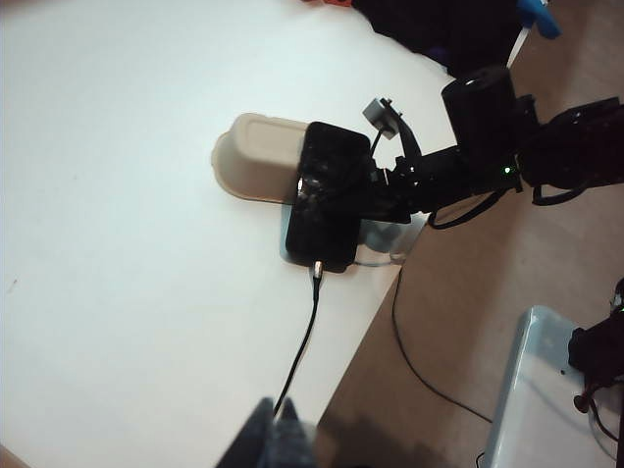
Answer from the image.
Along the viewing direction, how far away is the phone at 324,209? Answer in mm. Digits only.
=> 501
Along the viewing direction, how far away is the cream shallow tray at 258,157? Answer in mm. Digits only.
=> 512
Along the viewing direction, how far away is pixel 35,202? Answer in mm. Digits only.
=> 455
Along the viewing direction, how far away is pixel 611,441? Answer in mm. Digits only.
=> 493
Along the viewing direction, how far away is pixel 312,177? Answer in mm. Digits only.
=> 505
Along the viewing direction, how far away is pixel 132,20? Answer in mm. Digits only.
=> 662
